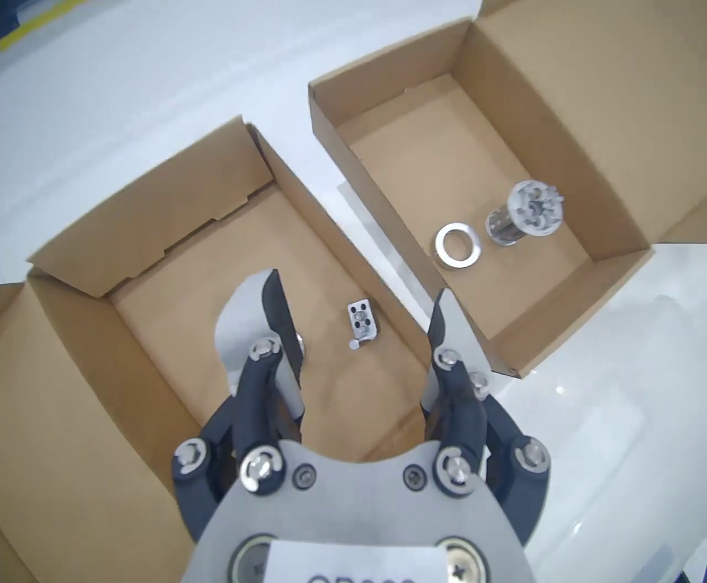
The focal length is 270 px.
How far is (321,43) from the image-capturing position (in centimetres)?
34.7

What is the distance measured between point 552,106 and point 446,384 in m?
0.326

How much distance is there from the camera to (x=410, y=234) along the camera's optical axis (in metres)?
0.228

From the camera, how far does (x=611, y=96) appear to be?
24.5cm

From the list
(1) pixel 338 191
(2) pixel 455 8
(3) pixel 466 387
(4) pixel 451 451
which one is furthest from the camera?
(2) pixel 455 8

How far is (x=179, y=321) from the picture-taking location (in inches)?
9.73

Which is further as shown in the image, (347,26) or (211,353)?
(347,26)

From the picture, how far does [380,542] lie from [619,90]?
433 millimetres

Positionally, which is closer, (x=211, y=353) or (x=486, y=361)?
(x=486, y=361)

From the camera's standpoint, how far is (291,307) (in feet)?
0.853

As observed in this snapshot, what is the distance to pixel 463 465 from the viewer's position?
5.9 centimetres

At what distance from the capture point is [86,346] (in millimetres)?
196

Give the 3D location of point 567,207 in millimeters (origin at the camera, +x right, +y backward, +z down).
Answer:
(260, -300, -103)

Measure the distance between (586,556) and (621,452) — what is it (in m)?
0.126

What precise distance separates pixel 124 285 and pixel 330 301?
0.201 metres

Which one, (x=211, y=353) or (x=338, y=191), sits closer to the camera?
(x=211, y=353)

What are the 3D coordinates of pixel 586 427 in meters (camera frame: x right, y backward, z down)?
(0.269, -0.279, 0.150)

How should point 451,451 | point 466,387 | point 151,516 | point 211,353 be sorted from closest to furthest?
point 451,451, point 466,387, point 151,516, point 211,353

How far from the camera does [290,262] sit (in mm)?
265

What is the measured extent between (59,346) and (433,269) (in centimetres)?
29.8

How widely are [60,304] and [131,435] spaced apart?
0.402 feet

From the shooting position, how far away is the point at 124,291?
24.5cm

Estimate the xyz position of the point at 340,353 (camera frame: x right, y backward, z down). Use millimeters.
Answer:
(-7, -259, 58)
